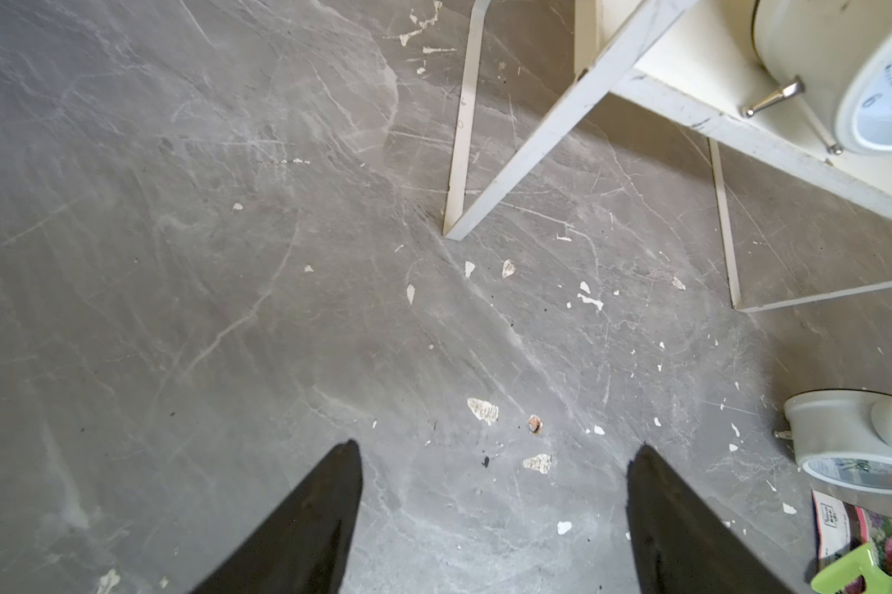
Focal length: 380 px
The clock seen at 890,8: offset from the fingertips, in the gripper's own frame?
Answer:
Right 10.4 centimeters; up 9.7 centimeters; forward 5.1 centimeters
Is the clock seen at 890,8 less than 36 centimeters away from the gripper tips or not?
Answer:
Yep
